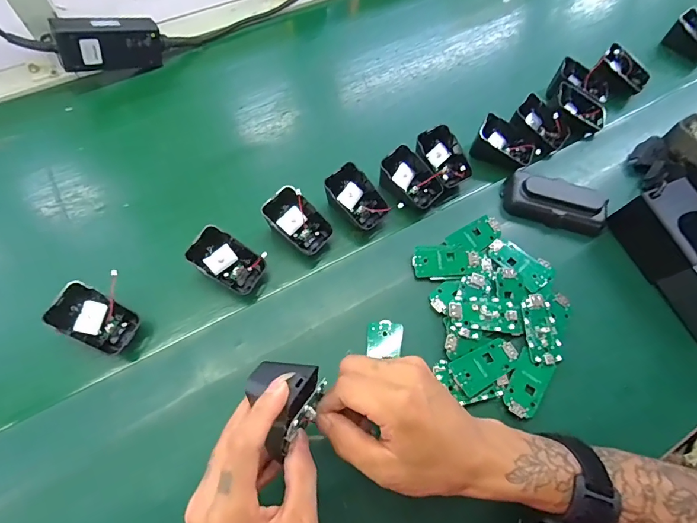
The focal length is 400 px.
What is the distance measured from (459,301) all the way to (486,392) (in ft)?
0.275

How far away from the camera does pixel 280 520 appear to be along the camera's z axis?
23.8 cm

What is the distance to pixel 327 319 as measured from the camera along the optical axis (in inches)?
14.96

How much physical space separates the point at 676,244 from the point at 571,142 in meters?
0.180

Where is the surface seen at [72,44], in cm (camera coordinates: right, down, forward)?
(-32.0, -25.2, 46.6)

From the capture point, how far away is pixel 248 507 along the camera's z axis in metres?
0.220

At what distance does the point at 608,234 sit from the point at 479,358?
0.698 ft

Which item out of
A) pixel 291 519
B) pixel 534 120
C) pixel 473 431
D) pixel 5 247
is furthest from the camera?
pixel 534 120

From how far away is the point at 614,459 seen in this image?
0.979 ft

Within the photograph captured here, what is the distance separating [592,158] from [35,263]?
0.650m

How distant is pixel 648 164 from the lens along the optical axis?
464mm

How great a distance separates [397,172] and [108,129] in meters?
0.384

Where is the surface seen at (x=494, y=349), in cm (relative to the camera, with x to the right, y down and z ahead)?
(13.3, 8.0, 36.6)

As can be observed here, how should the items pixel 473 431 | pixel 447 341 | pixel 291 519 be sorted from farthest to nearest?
pixel 447 341 → pixel 473 431 → pixel 291 519

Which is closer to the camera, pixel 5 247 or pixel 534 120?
pixel 5 247

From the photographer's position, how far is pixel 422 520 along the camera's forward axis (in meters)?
0.321

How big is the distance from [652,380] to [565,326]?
0.091m

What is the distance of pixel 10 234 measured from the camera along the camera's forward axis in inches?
16.81

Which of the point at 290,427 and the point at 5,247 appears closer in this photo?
the point at 290,427

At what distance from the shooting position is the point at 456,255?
0.402 metres

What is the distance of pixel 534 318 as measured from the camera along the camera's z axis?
0.384 m

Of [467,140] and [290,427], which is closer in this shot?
[290,427]

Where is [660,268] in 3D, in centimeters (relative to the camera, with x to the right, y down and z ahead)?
(31.3, 0.7, 40.3)
